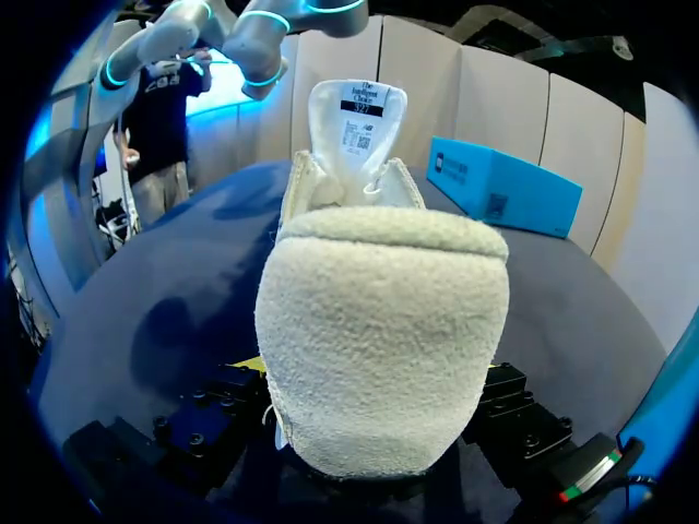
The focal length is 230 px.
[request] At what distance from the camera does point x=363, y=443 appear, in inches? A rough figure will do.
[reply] Close to 2 inches.
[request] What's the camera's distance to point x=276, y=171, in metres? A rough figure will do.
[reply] It's 0.63 metres away.
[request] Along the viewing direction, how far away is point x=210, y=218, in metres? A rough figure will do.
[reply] I'd say 0.33 metres.
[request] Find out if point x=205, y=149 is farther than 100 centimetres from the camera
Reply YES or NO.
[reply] YES
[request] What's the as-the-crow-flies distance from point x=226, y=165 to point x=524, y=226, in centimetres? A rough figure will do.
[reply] Best guess: 218 centimetres.
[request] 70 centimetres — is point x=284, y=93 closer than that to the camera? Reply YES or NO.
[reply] NO
